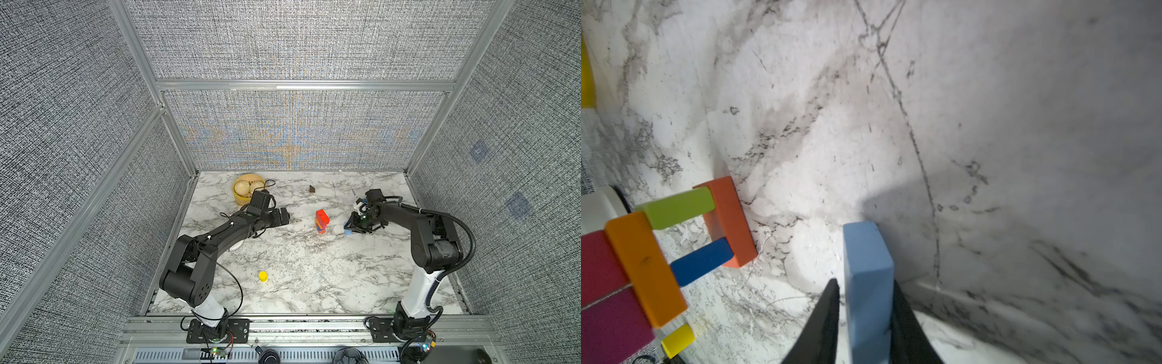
Camera-to-point at column 683, row 102 range? Maybe 6.1 inches.
Range to the light blue block at pixel column 864, row 249? It's 3.0 inches away.
Who's closer to the camera, the point at column 764, row 140 or the point at column 1036, row 278? Pretty sure it's the point at column 1036, row 278.
Verify: the point at column 640, row 79 has smaller depth from the camera than the point at column 841, row 33. (Y/N) N
